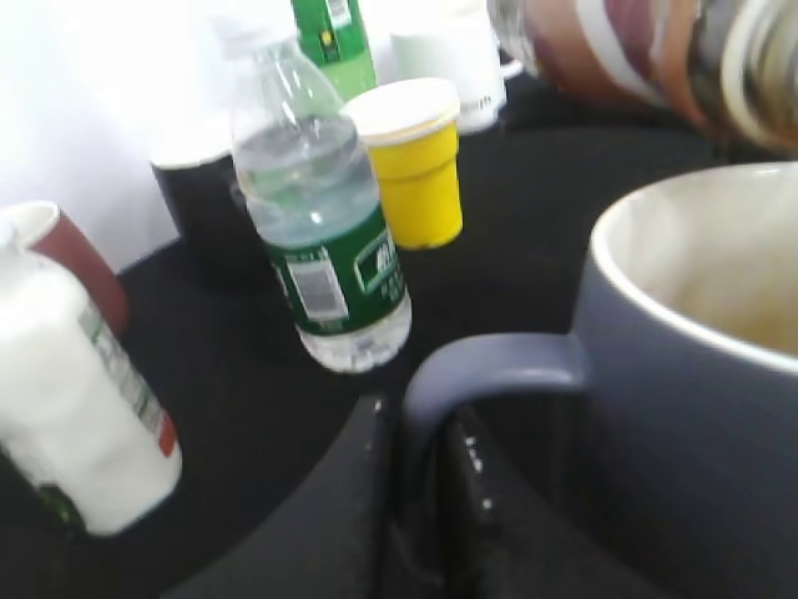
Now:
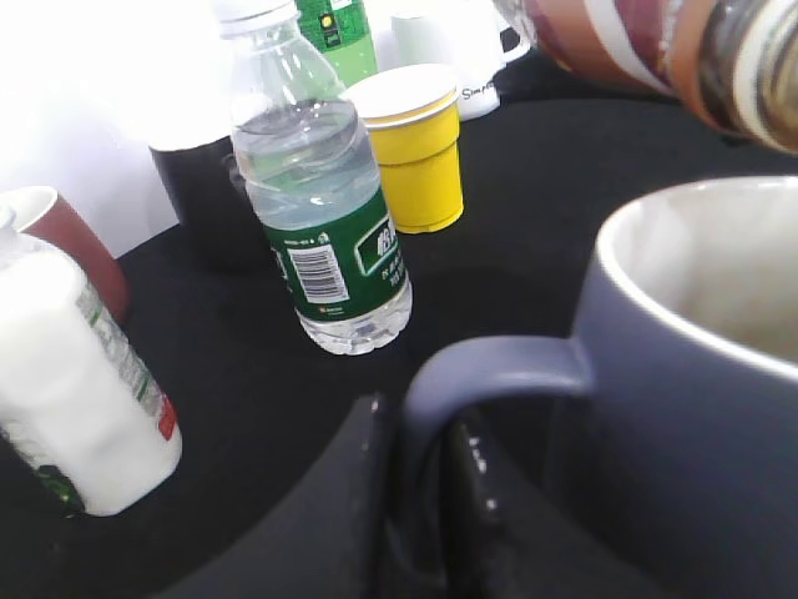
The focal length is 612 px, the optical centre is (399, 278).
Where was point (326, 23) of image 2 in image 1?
[325, 39]
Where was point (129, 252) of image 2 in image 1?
[130, 268]
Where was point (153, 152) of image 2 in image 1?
[155, 169]
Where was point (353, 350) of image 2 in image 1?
[353, 364]
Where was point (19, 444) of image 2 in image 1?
[19, 462]
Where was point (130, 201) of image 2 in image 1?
[130, 217]
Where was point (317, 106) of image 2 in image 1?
[316, 123]
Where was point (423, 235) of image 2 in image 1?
[422, 250]
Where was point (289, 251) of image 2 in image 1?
[289, 266]
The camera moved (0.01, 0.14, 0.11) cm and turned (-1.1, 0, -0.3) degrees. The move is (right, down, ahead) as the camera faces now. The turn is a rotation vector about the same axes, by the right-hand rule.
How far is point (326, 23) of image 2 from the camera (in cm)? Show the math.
In image 1: (325, 39)
Lens distortion: small
With the camera's turn undone = (325, 39) rotated by (1.1, 0, 0.3) degrees = (326, 25)
Parallax in y = 25 − 23 = 2 px, too small to triangulate
Estimated depth ≈ 41.2 cm
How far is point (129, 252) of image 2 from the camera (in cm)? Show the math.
In image 1: (130, 268)
Lens distortion: small
With the camera's turn undone = (130, 268) rotated by (1.1, 0, 0.3) degrees = (130, 255)
Parallax in y = 255 − 252 = 3 px, too small to triangulate
Estimated depth ≈ 44.9 cm
